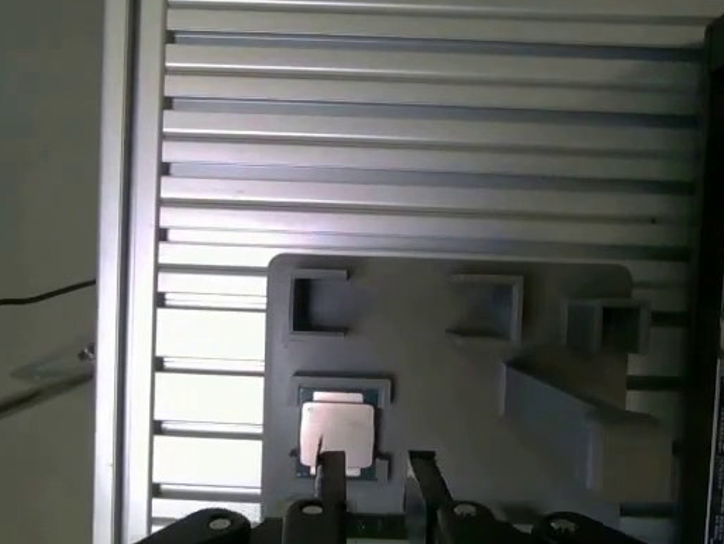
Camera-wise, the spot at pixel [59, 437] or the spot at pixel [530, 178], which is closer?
That would be the spot at pixel [530, 178].

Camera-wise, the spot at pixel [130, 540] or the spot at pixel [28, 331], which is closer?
That would be the spot at pixel [130, 540].

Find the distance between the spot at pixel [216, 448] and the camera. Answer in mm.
Its depth is about 334mm.

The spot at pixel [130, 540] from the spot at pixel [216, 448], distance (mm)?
I get 79mm.

